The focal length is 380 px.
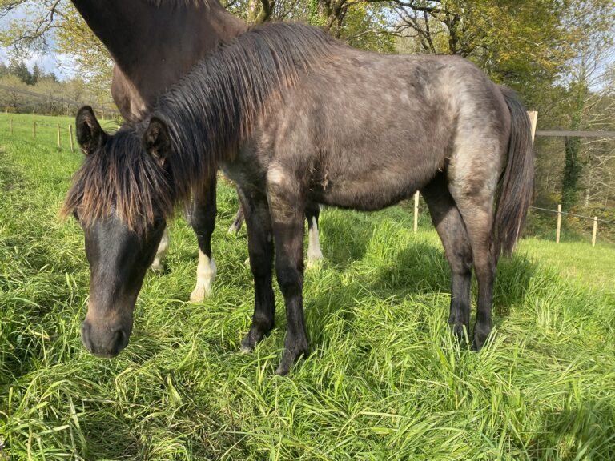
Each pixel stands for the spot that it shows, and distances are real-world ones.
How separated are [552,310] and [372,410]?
2.19 m

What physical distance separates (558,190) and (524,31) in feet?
37.8

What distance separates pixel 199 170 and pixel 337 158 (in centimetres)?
92

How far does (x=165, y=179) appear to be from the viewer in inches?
72.9

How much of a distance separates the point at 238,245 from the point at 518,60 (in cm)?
1548

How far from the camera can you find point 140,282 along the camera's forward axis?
1883 millimetres

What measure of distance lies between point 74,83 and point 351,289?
24755mm

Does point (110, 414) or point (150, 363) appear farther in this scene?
point (150, 363)

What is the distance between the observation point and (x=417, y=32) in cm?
1794

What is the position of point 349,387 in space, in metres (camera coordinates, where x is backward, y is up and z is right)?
(-2.26, -0.93, 0.25)

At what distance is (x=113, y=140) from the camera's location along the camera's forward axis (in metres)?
1.82

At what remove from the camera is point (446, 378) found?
7.13 feet

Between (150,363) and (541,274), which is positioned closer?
(150,363)

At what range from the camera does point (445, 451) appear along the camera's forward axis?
1.70 meters

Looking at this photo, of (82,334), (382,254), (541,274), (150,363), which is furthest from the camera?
(382,254)

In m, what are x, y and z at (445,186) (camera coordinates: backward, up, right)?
(-3.22, 0.37, 1.17)

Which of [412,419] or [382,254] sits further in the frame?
[382,254]

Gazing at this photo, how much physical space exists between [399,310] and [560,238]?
645 inches

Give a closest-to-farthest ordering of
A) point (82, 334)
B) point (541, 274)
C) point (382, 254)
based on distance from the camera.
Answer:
point (82, 334) → point (541, 274) → point (382, 254)

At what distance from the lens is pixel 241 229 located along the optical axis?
5820 mm

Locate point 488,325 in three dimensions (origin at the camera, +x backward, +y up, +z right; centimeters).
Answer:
(-287, -71, 136)

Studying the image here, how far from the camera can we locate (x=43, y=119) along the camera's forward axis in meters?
32.8

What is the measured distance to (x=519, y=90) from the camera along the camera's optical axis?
18359 millimetres
